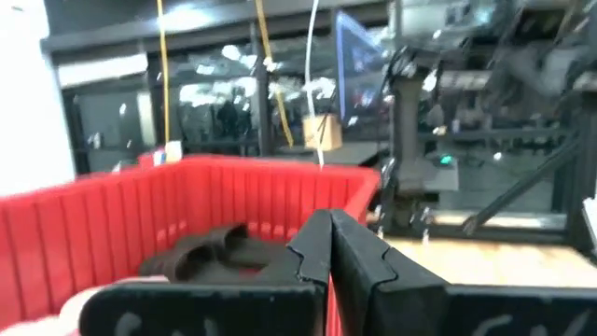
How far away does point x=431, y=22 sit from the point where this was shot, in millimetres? roughly 3466 millimetres
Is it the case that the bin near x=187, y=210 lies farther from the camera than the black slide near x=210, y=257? yes
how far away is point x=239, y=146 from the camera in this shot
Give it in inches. roughly 175.8 inches
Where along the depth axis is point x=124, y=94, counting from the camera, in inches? roughly 185.0 inches
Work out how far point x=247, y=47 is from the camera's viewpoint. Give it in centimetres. roughly 417.9 centimetres
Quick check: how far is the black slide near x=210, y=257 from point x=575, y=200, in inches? roughly 30.8 inches
